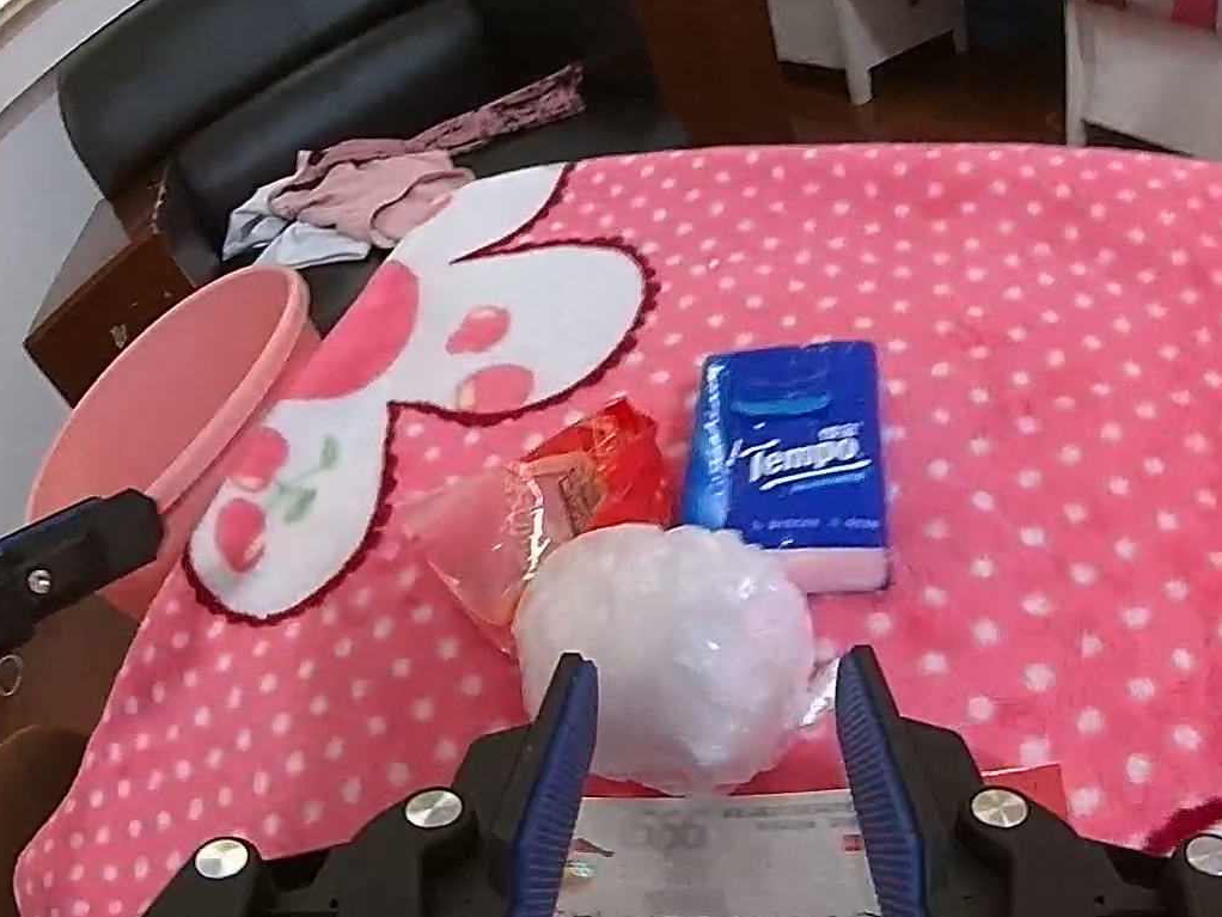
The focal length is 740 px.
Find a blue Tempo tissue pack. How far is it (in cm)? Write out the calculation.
Pixel: (788, 444)
Edges: (686, 476), (882, 464)
Size in the image = √((882 − 686)² + (476 − 464)²) = 196 px
Actual size ≈ 5.2 cm
Depth = focal length × actual size / size in the image = 740 × 5.2 / 196 = 19.6 cm
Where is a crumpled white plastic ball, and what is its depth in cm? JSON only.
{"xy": [676, 648], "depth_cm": 13.4}
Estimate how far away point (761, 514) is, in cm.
18.4
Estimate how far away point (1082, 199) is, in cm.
26.1
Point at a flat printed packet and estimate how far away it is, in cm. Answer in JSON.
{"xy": [712, 900], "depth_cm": 12.8}
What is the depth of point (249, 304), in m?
0.394
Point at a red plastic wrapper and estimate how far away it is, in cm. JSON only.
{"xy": [581, 476], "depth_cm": 22.3}
